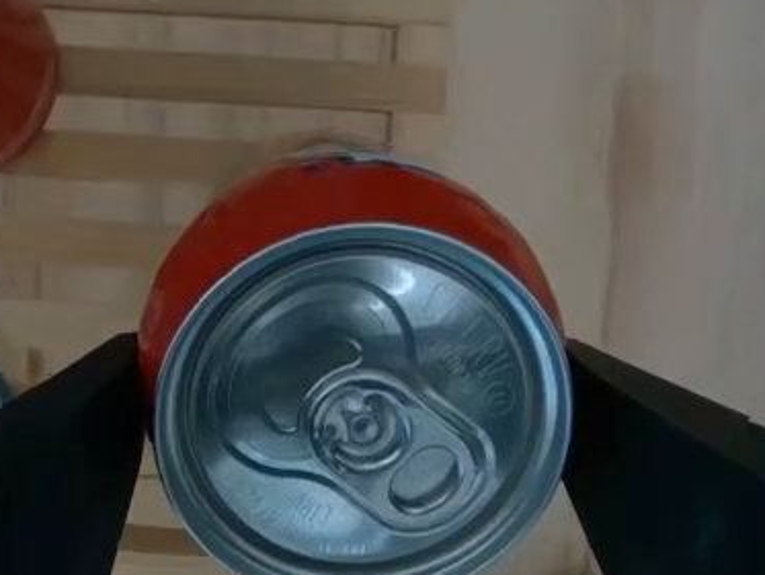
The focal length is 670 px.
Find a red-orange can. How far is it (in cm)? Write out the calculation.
Position in the image: (349, 333)
Endpoints: (153, 413), (560, 342)
Size in pixels = sqrt((560 - 153)^2 + (413 - 342)^2) = 413 px
Actual size ≈ 5.4 cm
Distance = focal length * actual size / size in pixels = 670 * 5.4 / 413 = 8.8 cm
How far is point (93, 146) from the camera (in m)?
0.21
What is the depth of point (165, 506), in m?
0.21
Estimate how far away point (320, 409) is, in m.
0.09
